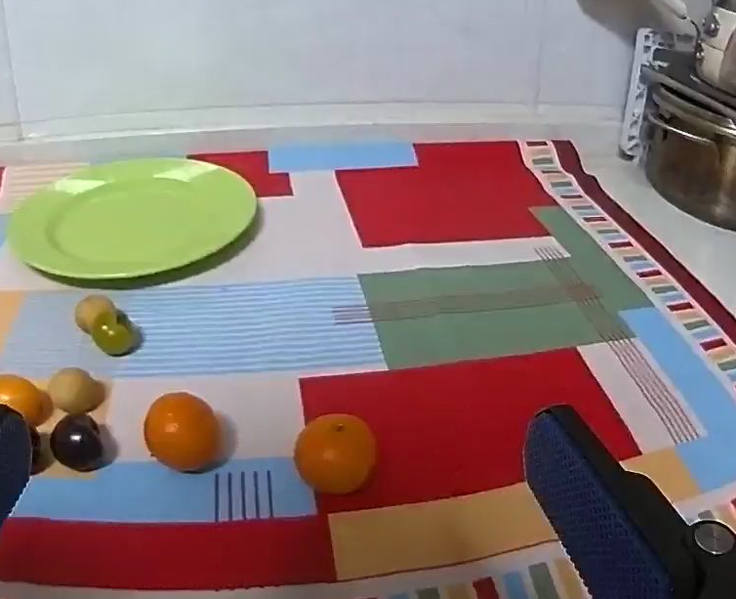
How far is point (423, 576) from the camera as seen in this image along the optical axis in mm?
253

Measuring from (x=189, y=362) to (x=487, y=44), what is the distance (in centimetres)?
46.9

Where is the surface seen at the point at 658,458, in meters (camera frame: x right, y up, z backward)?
(0.170, -0.095, -0.312)

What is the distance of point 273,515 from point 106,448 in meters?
0.100

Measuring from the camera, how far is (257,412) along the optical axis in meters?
0.331

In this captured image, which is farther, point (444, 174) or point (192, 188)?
point (444, 174)

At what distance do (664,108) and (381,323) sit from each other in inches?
16.36

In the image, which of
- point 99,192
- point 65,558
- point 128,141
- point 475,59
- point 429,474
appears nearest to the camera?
point 65,558

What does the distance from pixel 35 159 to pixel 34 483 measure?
0.422 metres

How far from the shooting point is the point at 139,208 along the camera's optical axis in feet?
1.674

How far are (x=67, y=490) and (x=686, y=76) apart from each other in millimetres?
681

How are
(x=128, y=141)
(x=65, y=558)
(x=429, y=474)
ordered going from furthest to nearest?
(x=128, y=141), (x=429, y=474), (x=65, y=558)

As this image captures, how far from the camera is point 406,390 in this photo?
35.6cm

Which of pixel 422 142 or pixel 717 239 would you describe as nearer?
pixel 717 239

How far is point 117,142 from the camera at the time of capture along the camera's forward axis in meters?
0.571

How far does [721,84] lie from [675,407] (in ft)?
1.205

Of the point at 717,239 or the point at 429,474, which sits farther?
the point at 717,239

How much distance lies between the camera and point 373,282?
1.467 feet

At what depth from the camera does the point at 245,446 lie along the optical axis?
0.311 m

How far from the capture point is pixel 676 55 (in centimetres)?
60.8

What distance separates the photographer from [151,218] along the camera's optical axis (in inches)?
19.58

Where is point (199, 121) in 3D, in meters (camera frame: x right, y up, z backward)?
(-0.174, 0.185, -0.591)

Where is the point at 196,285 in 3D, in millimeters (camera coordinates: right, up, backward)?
(-125, 9, -429)
